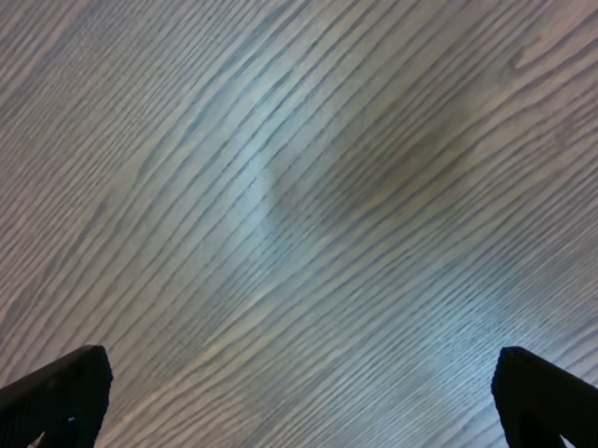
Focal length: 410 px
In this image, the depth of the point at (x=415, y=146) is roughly 25.1cm.
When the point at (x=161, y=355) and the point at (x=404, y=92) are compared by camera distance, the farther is the point at (x=161, y=355).
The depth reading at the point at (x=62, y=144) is 26.7cm.
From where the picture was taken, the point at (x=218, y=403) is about 30.1cm away.
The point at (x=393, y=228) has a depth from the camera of 26.4cm.
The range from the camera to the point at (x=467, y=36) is 23.6cm.
